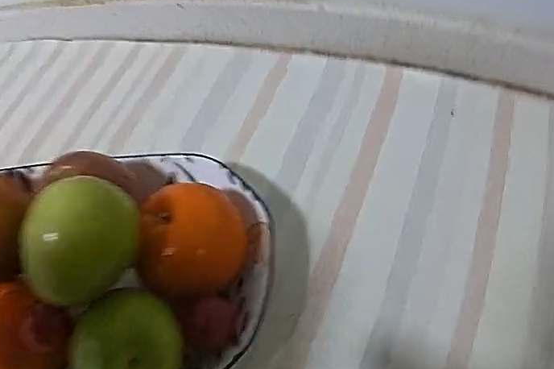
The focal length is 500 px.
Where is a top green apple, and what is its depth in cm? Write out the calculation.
Location: (79, 239)
Edge pixels: (68, 307), (90, 175)
Span in the image = √((90 − 68)² + (307 − 175)²) = 134 px
True span ≈ 5.8 cm
Distance from the camera = focal length × true span ÷ span in the image = 500 × 5.8 ÷ 134 = 21.6 cm
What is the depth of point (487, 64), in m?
0.30
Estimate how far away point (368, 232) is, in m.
0.28
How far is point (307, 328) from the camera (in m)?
0.26
